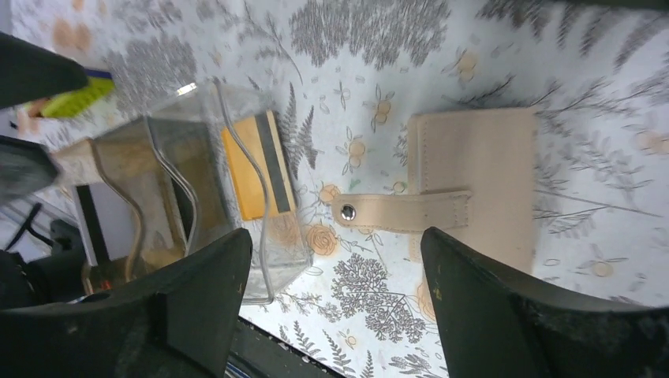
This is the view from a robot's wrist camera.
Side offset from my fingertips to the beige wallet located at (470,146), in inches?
2.8in to the right, more or less.
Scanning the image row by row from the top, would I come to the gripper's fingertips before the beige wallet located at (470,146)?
No.
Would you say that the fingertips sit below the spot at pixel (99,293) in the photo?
No.
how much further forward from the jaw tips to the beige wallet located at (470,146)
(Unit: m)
Something like 0.054m.
